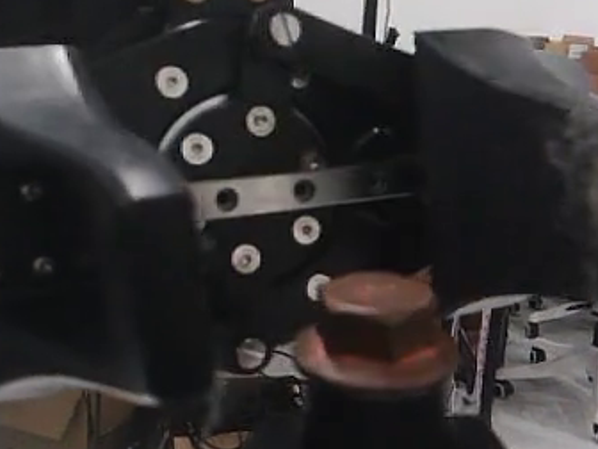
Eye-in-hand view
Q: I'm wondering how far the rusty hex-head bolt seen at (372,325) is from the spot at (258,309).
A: 0.076 metres
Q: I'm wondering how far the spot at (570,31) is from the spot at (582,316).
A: 1.665 metres
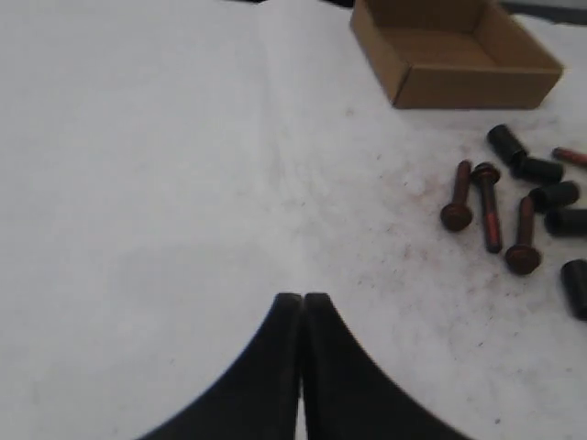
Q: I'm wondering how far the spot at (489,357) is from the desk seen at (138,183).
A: 0.222 metres
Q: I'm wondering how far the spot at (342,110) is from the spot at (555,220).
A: 0.176 metres
